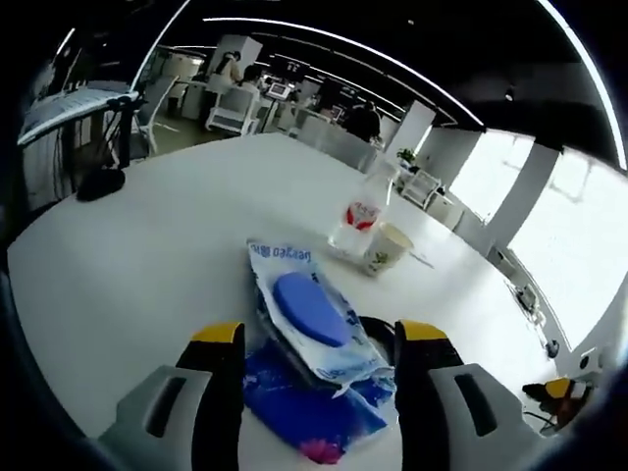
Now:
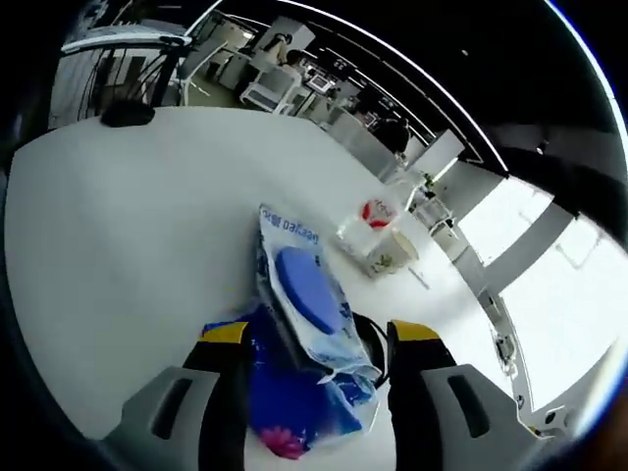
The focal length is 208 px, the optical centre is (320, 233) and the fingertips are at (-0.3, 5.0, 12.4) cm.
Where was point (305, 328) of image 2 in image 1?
[313, 349]
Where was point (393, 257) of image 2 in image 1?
[388, 253]
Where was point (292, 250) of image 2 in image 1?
[287, 276]
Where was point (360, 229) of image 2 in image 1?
[349, 233]
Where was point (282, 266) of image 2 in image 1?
[280, 296]
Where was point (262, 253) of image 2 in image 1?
[258, 291]
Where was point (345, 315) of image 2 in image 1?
[353, 322]
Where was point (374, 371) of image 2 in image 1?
[390, 371]
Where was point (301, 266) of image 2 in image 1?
[299, 289]
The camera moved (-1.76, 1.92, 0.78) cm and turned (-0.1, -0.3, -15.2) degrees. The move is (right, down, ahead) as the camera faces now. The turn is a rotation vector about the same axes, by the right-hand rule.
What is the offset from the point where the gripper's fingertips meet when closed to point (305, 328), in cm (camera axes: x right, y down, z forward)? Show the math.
In image 1: (313, 349)
Lens distortion: too large to triangulate
Depth ≈ 14.7 cm
Right of the camera ≈ -1.1 cm
Down from the camera ≈ 7.2 cm
From the fingertips = (right, down, depth) − fingertips = (-1.1, 7.2, 14.7) − (-0.3, 5.0, 12.4) = (-0.8, 2.2, 2.3) cm
Is that point where the fingertips would close? no
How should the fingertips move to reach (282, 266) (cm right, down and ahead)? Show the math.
In image 1: (280, 296)
Lens distortion: too large to triangulate
Depth ≈ 18.4 cm
Right of the camera = (x − centre x) × depth ÷ focal length = (282 − 320) × 18.4 ÷ 208 = -3.4 cm
Down from the camera = (y − centre y) × depth ÷ focal length = (266 − 233) × 18.4 ÷ 208 = 2.9 cm
From the fingertips = (right, down, depth) − fingertips = (-3.4, 2.9, 18.4) − (-0.3, 5.0, 12.4) = (-3.1, -2.1, 6.0) cm
Is that point where the fingertips would close? no
